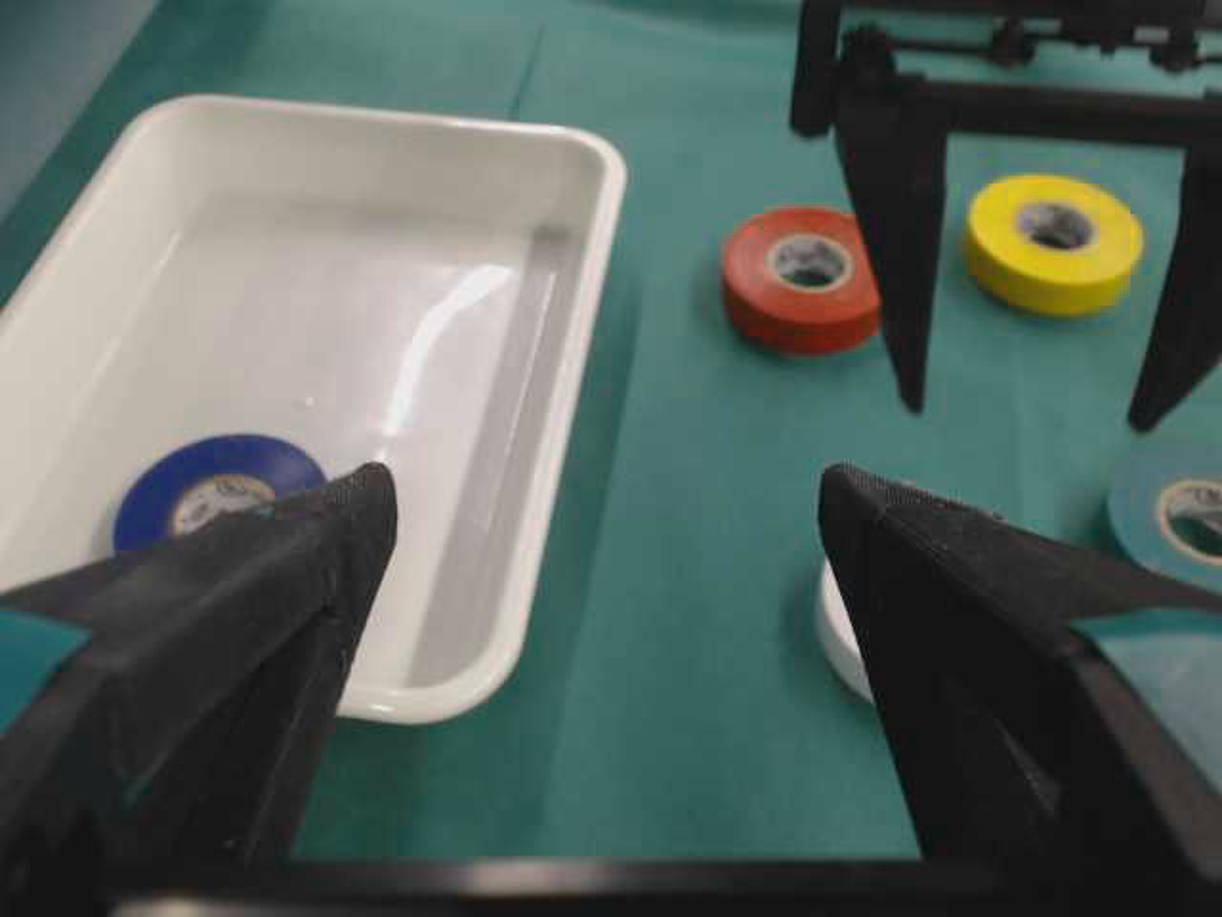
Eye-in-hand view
The yellow tape is approximately 72 mm in width.
Of the yellow tape and the blue tape roll at pixel column 214, row 476, the shallower in depth is the blue tape roll.
